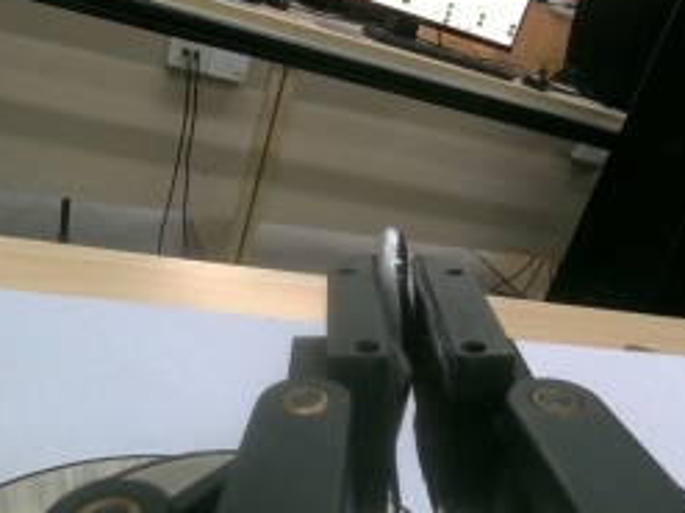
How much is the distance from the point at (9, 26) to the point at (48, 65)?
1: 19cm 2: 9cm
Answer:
2
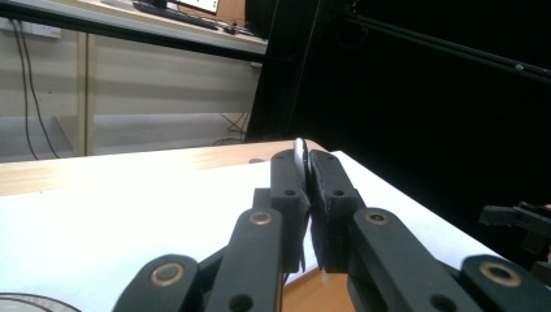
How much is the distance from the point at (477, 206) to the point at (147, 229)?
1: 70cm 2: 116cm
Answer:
2
